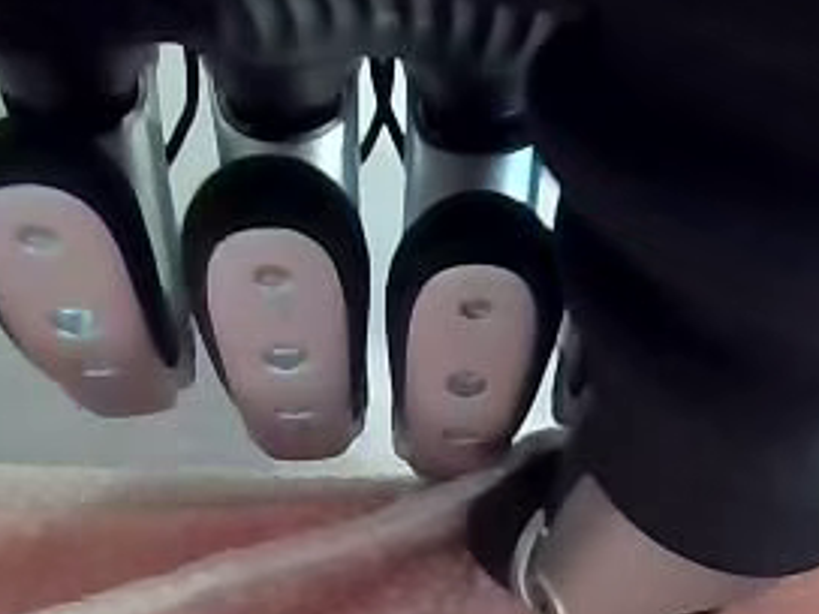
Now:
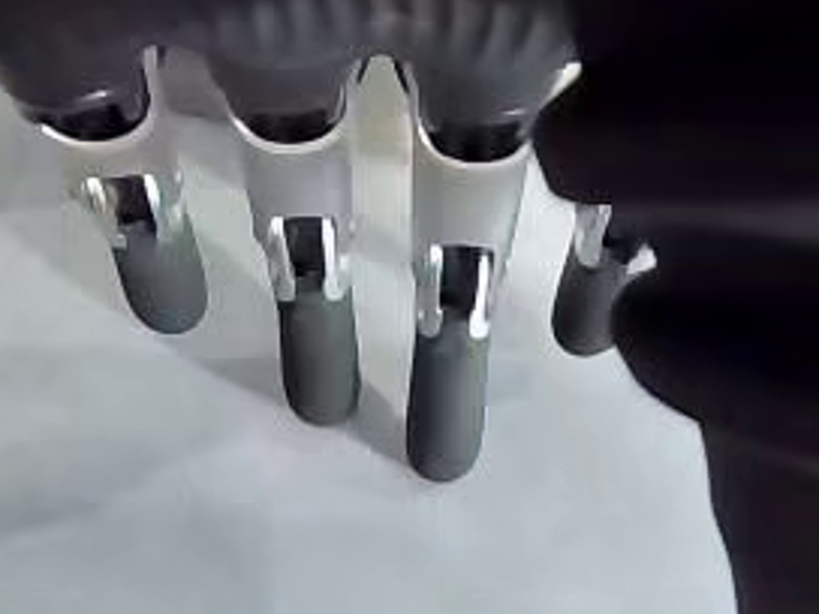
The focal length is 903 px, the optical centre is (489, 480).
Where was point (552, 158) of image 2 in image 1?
on the gripper
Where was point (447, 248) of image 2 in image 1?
moved
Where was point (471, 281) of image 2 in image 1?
moved
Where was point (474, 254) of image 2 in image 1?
moved
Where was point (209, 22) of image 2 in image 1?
on the gripper
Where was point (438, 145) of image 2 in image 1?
on the gripper
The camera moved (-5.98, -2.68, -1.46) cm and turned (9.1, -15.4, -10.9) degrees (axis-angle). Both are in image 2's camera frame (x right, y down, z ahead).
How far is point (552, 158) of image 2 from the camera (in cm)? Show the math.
Match in image 1: it moves with the camera, so can't triangulate
Estimated depth ≈ 6.2 cm
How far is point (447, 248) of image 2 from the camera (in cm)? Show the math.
Match in image 1: it moved, so can't triangulate
Estimated depth ≈ 13.0 cm
